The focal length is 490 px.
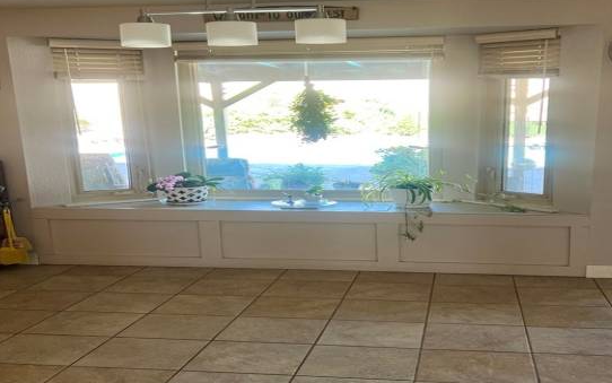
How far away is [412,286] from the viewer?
355 cm

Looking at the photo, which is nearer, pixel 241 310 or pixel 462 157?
pixel 241 310

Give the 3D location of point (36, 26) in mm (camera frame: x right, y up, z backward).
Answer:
(-2079, 1279, -3819)

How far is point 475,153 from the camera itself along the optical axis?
396 cm

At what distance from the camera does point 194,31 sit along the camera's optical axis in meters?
3.72

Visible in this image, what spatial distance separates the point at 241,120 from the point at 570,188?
8.85 feet

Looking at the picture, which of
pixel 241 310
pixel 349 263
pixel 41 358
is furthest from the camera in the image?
pixel 349 263

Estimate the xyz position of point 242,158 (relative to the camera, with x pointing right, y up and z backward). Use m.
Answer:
(-0.56, 0.30, -4.38)

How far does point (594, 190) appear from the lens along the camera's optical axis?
3.42m

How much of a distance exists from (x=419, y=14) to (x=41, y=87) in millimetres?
3094

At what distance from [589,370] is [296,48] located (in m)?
3.00

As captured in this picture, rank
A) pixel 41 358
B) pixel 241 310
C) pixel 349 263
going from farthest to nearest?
pixel 349 263
pixel 241 310
pixel 41 358

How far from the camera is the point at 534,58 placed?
348 cm

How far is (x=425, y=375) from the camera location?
2406 millimetres

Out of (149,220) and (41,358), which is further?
(149,220)

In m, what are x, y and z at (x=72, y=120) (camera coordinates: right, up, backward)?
(-2.00, 0.62, -4.26)

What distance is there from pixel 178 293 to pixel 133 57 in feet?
6.62

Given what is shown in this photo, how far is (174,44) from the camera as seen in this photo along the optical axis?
413 cm

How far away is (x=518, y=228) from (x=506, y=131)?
78 cm

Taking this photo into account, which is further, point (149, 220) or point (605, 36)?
point (149, 220)

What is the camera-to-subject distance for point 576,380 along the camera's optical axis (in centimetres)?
230

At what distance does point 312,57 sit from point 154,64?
4.53 feet

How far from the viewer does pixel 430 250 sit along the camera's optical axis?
3.76m
